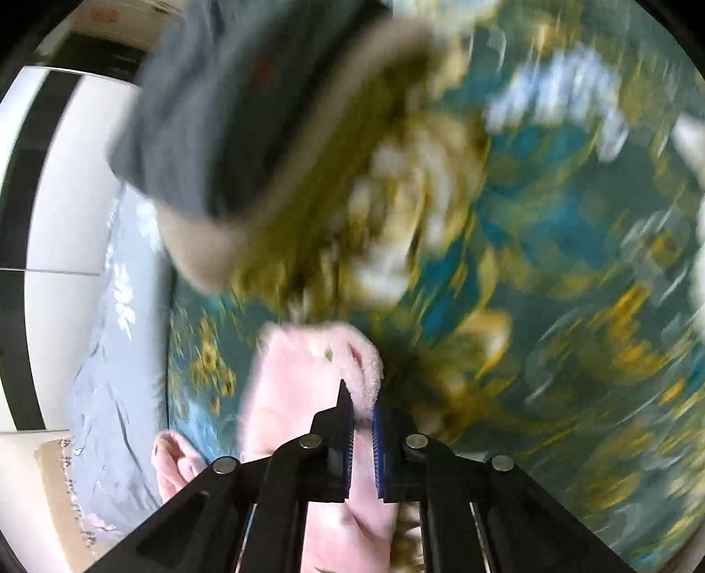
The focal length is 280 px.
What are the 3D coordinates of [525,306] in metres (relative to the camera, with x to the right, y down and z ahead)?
(0.086, 0.008, 0.121)

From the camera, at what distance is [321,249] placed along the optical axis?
0.617ft

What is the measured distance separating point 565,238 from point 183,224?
21.8 centimetres

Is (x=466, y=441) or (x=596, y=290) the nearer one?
(x=596, y=290)

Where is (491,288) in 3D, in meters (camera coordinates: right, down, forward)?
(0.071, 0.000, 0.130)

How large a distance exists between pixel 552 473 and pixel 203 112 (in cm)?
26.0

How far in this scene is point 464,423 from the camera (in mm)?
132

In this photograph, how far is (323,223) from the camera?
18.3cm

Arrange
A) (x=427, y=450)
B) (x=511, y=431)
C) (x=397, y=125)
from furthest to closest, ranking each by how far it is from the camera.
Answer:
(x=397, y=125) > (x=511, y=431) > (x=427, y=450)

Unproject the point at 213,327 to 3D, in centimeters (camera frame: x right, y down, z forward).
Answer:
(-17.8, 4.9, 32.2)

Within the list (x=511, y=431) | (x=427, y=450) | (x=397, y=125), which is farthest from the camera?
(x=397, y=125)

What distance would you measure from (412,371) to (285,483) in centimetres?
10.8

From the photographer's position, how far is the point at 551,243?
4.46 inches

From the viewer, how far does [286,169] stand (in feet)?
0.466

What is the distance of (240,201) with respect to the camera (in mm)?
137

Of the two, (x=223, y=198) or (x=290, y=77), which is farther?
(x=223, y=198)

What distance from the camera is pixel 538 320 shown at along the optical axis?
0.116 meters

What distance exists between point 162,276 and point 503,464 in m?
0.497

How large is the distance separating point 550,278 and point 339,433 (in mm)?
120

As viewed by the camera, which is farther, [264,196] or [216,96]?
[264,196]

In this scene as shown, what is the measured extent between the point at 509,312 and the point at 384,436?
90 millimetres

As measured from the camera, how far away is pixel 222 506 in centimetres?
4.7

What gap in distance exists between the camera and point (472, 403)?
0.131 metres
